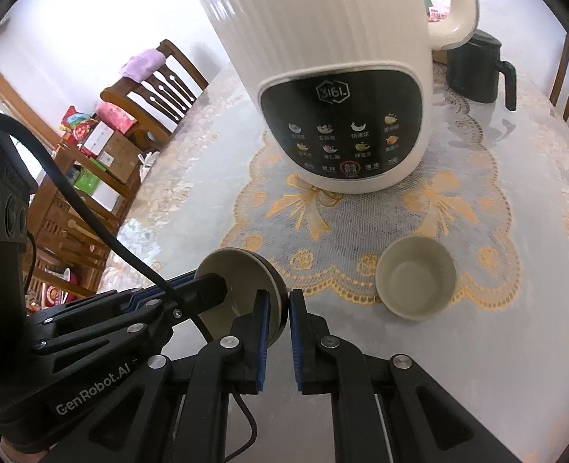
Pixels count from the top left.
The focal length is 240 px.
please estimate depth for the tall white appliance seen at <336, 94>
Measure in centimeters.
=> 11.4
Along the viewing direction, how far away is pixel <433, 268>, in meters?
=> 0.144
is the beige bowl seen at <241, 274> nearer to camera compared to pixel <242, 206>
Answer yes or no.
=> yes
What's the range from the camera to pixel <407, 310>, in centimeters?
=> 14.3
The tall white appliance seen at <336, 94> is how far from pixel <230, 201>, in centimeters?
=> 18.7
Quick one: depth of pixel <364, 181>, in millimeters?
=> 175
